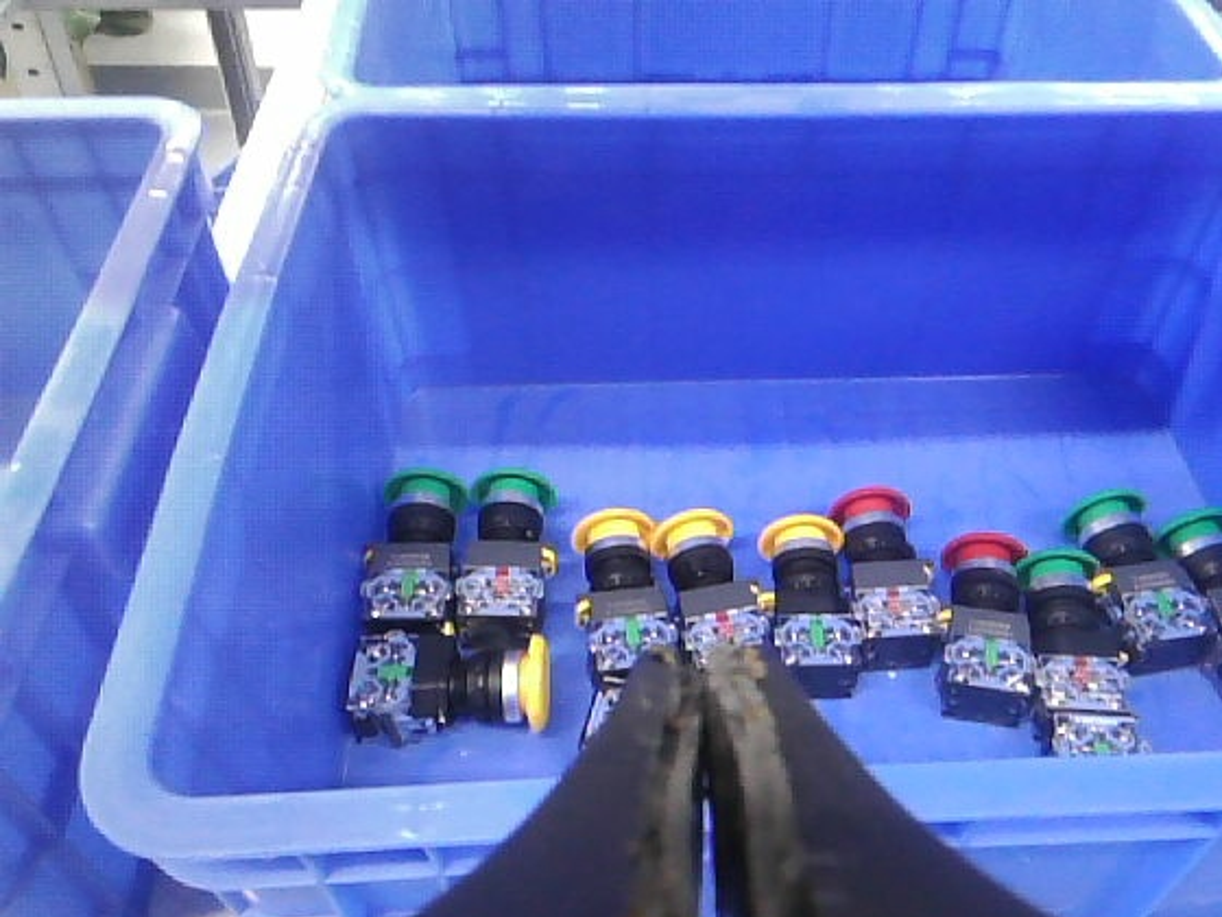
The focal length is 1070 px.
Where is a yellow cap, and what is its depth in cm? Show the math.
Pixel: (801, 525)
Opposite edges: (757, 540), (841, 529)
Apparent size = √((841 - 757)² + (540 - 529)²) = 85 px
True size ≈ 3.8 cm
Distance from the camera = focal length × true size / apparent size = 1070 × 3.8 / 85 = 47.8 cm
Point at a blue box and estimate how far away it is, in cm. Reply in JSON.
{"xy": [389, 42], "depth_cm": 54.4}
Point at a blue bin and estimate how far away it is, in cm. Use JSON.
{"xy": [114, 284], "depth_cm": 36.9}
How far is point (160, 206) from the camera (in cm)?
40.0
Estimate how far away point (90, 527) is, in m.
0.33
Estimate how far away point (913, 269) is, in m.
0.53
